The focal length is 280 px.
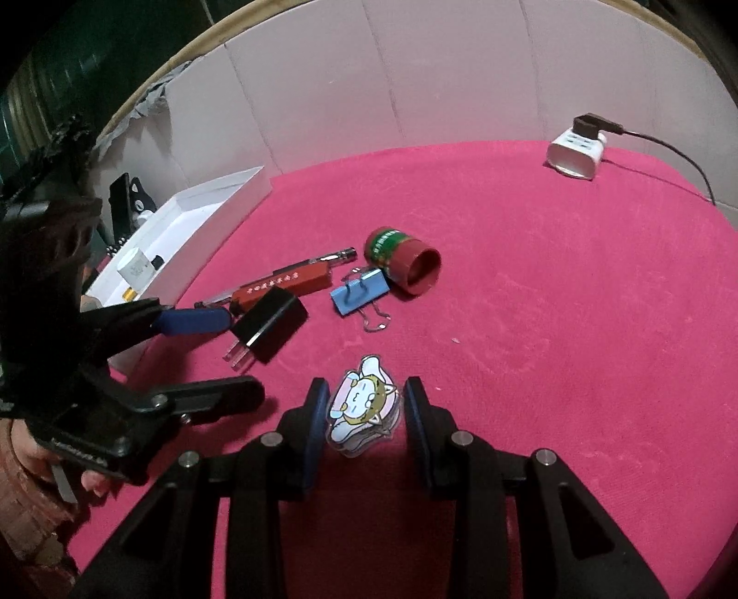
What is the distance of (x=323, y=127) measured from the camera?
12.90 inches

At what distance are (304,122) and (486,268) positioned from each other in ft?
1.065

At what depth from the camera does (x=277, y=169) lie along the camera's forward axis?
15.12 inches

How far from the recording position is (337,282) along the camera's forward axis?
0.189 metres

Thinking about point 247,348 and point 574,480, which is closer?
point 574,480

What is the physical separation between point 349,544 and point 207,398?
8.3cm

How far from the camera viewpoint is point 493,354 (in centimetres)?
12.6

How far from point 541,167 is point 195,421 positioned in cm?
34.6

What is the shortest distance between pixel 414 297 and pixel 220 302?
0.494 feet

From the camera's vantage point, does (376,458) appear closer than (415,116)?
Yes

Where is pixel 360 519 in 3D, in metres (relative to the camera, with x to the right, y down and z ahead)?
(-0.002, 0.086, 0.093)

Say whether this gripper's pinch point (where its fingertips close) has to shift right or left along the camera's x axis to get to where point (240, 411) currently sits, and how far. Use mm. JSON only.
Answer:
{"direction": "left", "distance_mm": 54}

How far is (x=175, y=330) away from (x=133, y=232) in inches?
16.28

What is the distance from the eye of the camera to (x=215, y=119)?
0.317m

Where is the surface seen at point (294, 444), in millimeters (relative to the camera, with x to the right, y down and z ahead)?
(-21, 40, 75)

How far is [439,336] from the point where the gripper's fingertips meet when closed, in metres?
0.045

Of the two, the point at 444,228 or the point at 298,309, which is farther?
the point at 444,228

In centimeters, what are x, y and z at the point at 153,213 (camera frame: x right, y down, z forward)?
(-42.2, -19.3, 42.2)

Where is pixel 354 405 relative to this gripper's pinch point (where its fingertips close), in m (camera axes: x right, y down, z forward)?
(-0.005, 0.000, -0.025)

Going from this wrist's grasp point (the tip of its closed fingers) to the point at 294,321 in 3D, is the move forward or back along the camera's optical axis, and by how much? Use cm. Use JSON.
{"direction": "forward", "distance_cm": 3.5}

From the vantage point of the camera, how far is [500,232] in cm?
17.9

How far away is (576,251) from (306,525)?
0.221m

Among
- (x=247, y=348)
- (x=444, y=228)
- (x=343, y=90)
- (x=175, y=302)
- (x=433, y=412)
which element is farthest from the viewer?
(x=343, y=90)

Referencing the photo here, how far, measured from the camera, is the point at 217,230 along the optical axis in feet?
0.877

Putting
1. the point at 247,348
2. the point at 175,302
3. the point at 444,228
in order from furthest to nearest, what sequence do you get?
the point at 175,302
the point at 444,228
the point at 247,348

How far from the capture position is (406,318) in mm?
155

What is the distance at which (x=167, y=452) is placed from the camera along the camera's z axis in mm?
134
